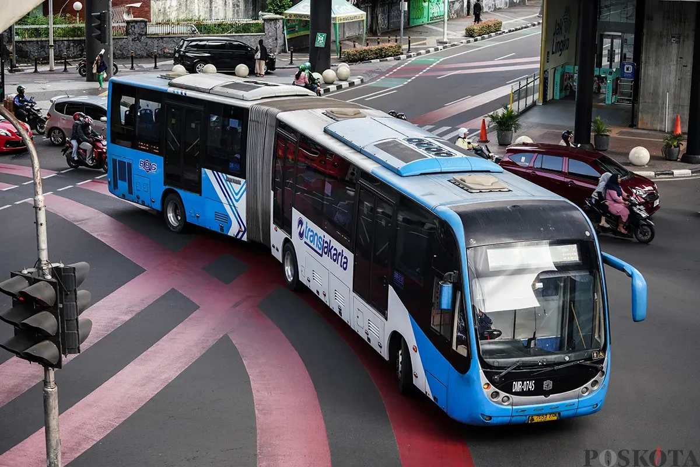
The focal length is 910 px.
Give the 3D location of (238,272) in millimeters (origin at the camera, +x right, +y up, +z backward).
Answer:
(-2072, -730, -16797)

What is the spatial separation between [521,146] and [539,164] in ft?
3.04

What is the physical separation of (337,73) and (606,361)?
32.8m

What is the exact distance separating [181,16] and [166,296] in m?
40.3

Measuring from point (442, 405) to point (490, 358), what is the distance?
3.18 ft

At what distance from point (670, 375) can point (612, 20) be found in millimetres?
25510

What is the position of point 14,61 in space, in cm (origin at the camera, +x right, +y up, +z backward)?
(-1653, 849, -4459)

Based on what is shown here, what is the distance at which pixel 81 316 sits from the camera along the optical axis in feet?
45.8

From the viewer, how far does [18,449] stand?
1030 cm

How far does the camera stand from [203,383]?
12109 millimetres

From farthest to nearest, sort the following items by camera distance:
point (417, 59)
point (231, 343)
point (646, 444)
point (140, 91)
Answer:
point (417, 59)
point (140, 91)
point (231, 343)
point (646, 444)

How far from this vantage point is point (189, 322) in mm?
14344

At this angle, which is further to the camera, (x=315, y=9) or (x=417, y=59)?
(x=417, y=59)

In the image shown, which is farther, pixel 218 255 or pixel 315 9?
pixel 315 9

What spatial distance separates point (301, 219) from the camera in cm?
1502

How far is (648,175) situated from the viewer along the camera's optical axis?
25031mm

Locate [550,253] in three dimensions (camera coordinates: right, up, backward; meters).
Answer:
(2.25, -0.22, -10.16)

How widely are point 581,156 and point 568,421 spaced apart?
10.7 meters

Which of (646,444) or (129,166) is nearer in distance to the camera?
(646,444)

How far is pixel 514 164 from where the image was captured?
70.3 feet

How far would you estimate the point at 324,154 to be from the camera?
14.1 meters

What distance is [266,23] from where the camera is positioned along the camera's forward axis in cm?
5103

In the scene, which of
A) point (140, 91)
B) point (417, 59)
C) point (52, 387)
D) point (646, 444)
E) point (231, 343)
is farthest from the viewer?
point (417, 59)
